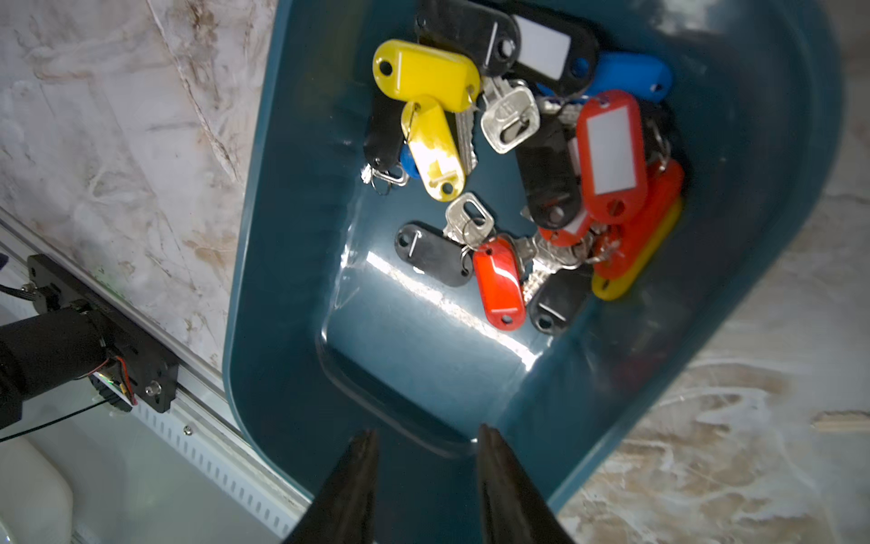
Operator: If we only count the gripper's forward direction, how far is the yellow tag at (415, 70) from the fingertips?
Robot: 9.6 cm
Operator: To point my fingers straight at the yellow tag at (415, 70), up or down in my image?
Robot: Up
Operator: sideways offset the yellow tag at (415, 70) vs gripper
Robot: Left 0.7 cm
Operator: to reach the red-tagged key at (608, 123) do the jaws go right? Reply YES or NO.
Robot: YES
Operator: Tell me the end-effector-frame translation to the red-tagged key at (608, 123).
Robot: Right 6.9 cm, then up 8.3 cm, then forward 6.7 cm
